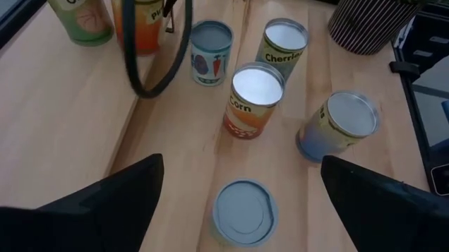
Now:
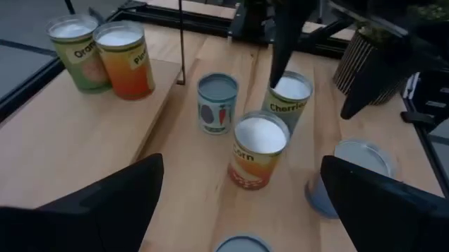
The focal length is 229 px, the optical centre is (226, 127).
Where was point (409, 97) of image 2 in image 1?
[400, 47]
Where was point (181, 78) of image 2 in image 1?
[169, 25]
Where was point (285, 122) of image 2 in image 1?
[281, 73]
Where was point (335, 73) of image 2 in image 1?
[330, 20]
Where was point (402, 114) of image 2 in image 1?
[390, 63]
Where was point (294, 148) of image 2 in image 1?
[286, 98]
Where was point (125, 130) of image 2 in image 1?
[118, 83]
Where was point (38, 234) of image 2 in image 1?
on the gripper
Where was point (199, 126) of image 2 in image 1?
[192, 77]
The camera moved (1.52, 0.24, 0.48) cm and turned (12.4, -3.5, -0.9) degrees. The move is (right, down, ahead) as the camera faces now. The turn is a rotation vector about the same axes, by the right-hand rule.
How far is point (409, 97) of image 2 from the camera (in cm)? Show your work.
In image 1: (400, 47)
Lens distortion: small
Corrected for the turn = (400, 47) rotated by (-12.4, 3.5, 0.9) degrees = (414, 100)
Parallax in x = 414 - 409 = 5 px, too small to triangulate
Depth by eye ~ 51.5 cm
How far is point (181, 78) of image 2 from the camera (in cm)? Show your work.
In image 1: (169, 25)
Lens distortion: small
Corrected for the turn = (169, 25) rotated by (-12.4, 3.5, 0.9) degrees = (188, 80)
Parallax in x = 188 - 181 = 7 px, too small to triangulate
Depth by eye ~ 48.9 cm
